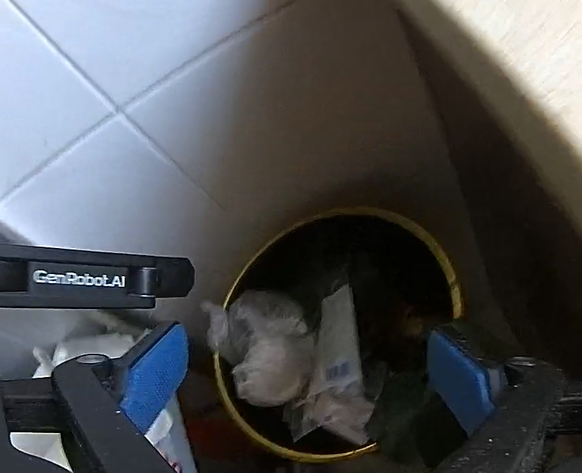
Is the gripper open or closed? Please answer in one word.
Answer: Open
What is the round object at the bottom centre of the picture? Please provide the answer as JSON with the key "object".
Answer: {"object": "trash bin"}
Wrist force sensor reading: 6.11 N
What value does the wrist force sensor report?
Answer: The wrist force sensor reports 6.11 N.
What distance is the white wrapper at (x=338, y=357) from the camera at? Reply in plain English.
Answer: Roughly 0.409 m from the viewpoint.
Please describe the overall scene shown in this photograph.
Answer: The photograph looks down past a gripper with blue pads towards a dark, round bin with a yellowish rim, which holds crumpled, pale plastic waste. Light-coloured tiles lie behind the bin, and a pale surface edge crosses the upper right corner. Some white and coloured items are partly visible at the lower left.
